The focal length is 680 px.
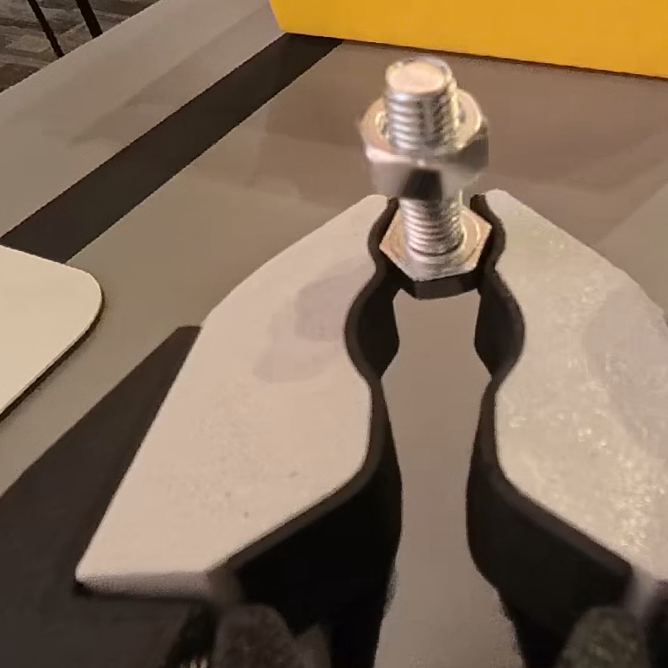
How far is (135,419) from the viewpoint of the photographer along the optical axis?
8.5 cm

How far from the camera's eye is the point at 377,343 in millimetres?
106

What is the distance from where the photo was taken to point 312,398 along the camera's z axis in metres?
0.084

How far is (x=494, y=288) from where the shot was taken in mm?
98
